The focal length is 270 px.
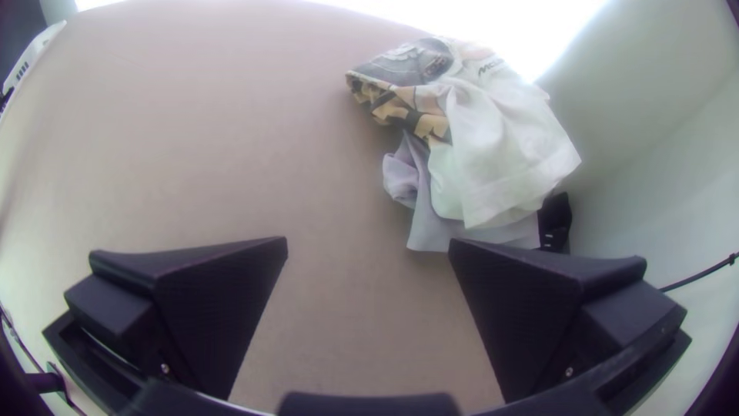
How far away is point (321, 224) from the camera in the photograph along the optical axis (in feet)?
0.82

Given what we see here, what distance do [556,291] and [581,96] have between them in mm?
975

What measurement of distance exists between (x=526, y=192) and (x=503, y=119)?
7.6cm

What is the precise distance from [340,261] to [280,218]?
71 mm

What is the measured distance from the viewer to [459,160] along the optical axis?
0.713 ft

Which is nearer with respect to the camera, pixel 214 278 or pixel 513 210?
pixel 214 278

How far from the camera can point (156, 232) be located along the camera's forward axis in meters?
0.20

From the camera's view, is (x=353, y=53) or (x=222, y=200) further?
(x=353, y=53)

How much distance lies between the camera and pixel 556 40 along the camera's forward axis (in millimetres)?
559

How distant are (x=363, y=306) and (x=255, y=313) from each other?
0.558 feet

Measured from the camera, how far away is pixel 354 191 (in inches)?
10.84

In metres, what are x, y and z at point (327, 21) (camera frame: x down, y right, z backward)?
(-0.268, -0.074, -0.397)

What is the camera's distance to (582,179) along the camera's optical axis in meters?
1.21

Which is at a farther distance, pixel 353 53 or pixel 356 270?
pixel 353 53

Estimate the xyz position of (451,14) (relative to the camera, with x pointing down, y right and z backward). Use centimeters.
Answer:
(-43.6, 21.8, -59.1)

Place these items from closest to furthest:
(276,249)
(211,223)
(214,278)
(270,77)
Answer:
(214,278)
(276,249)
(211,223)
(270,77)

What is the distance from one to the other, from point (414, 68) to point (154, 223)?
13.11 inches

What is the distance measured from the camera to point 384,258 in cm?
25.2

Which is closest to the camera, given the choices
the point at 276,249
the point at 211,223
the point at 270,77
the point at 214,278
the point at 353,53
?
the point at 214,278

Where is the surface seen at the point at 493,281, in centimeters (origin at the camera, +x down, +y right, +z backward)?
(3.3, 3.9, -7.2)

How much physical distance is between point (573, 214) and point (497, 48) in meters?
1.28

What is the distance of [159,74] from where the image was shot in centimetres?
27.0

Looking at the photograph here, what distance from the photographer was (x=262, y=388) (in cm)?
16.6
